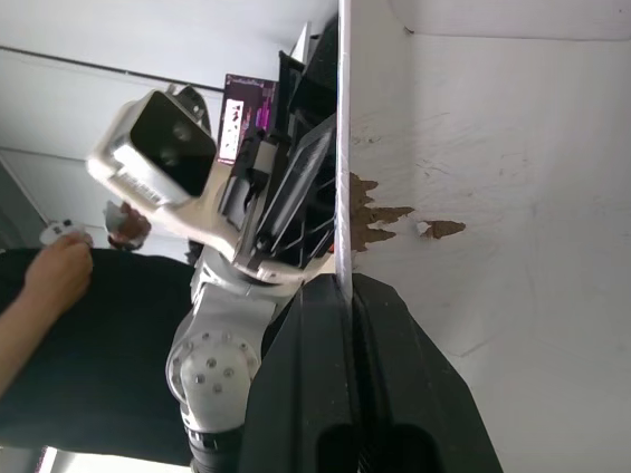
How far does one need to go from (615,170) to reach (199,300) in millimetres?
210

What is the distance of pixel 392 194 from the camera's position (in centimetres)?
12.2

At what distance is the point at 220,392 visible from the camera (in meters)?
0.257

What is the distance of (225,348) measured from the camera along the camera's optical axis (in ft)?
0.833

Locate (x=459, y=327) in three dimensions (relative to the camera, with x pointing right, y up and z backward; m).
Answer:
(0.039, -0.024, -0.118)

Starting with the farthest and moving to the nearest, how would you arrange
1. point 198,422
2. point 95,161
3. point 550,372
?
1. point 198,422
2. point 95,161
3. point 550,372

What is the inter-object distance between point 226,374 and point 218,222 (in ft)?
0.342

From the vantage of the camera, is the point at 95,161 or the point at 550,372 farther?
the point at 95,161

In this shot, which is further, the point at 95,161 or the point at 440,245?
the point at 95,161

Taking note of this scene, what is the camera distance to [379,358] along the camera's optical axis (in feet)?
0.221

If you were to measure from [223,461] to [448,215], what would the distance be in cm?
23.1

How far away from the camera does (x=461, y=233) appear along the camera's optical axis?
12.2 centimetres

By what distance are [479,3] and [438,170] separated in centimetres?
6.0

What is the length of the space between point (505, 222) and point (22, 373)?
79.9 cm

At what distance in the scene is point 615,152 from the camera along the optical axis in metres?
0.135

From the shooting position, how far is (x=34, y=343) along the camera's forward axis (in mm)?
701

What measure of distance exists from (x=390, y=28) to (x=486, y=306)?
8.6 centimetres

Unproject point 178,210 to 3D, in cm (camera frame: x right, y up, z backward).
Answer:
(-5.9, 1.1, -18.8)

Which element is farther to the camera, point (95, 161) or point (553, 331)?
point (95, 161)

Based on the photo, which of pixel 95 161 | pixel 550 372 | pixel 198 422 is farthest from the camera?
pixel 198 422

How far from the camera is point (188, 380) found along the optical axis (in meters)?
0.251

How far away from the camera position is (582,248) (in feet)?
0.416

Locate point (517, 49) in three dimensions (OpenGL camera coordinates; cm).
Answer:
(6.2, 5.8, -13.8)
